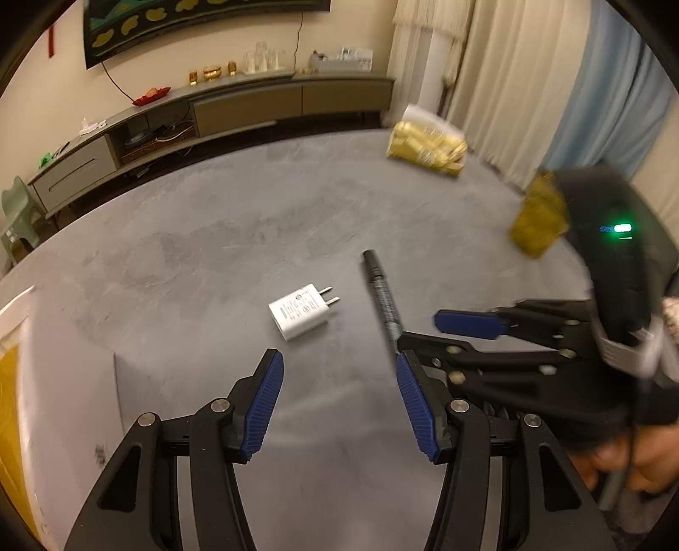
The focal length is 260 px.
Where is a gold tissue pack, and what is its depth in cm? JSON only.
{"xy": [425, 146], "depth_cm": 37.8}
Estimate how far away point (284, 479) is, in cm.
15.0
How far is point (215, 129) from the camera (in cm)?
106.6
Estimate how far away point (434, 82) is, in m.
1.219
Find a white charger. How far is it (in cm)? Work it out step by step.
Pixel: (300, 310)
Opposite edges: (297, 290), (315, 326)
Size in the image = sqrt((315 - 297)**2 + (326 - 290)**2) = 40 px
Real size ~ 3.4 cm
Depth = focal length * real size / size in the image = 260 * 3.4 / 40 = 22.1 cm
